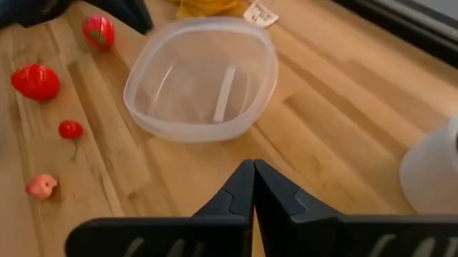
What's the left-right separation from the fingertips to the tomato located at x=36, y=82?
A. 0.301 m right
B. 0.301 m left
B
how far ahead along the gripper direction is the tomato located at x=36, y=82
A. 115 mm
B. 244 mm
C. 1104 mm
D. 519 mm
B
